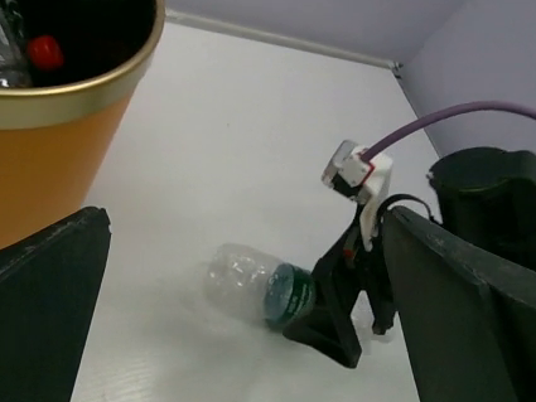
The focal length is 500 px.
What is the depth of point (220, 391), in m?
0.468
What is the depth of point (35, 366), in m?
0.103
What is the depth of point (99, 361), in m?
0.430
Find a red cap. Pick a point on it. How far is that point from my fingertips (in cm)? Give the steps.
Where the fingertips would meet: pixel (246, 214), depth ≈ 14.9 cm
Red cap: pixel (44, 53), depth ≈ 43.2 cm
Ahead = object depth - fingertip depth = 43.2 - 14.9 = 28.3 cm
Right of the fingertips ≈ -18.9 cm
Down from the fingertips ≈ -11.1 cm
Straight-line distance = √(ahead² + right² + down²) = √(28.3² + (-18.9)² + (-11.1)²) = 35.8 cm
